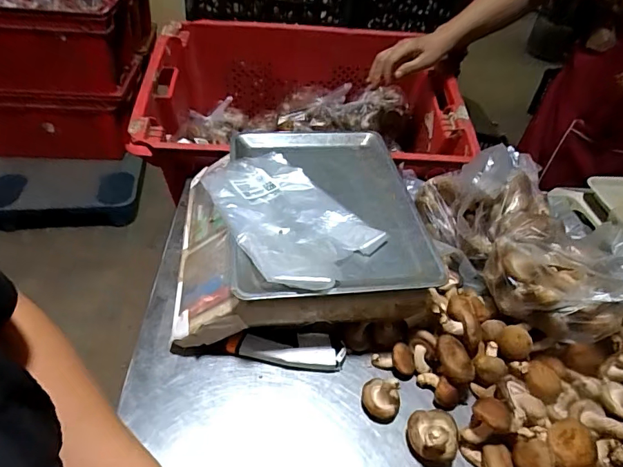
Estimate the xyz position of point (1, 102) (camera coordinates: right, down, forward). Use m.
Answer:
(-1.274, -0.538, 1.798)

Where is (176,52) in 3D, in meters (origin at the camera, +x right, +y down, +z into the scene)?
(-0.314, -0.422, 1.017)

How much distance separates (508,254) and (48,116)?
6.262ft

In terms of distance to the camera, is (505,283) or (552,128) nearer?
(505,283)

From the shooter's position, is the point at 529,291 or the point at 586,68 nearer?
the point at 529,291

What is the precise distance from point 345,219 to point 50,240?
1581 millimetres

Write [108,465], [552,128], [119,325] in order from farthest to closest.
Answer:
[119,325] > [552,128] > [108,465]

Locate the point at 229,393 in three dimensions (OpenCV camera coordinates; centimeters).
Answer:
(-9.3, 18.1, 49.5)

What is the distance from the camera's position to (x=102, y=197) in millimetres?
1751

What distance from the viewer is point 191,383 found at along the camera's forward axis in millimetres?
498

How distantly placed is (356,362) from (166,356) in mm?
229

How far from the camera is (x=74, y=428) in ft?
1.026

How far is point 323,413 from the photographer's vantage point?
19.28 inches

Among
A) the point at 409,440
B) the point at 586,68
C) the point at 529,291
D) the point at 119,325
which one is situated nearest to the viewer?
the point at 409,440

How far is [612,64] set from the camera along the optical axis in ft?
2.545

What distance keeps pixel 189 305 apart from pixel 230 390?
11.2 centimetres

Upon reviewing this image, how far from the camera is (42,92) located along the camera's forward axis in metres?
1.822

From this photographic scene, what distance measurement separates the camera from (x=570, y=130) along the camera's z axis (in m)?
0.887

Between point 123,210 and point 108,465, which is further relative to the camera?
point 123,210

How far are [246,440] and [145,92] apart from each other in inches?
28.45

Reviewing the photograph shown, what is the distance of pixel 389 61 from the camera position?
833 mm

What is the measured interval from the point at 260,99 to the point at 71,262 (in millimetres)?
1077

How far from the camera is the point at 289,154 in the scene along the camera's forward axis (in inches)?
27.06
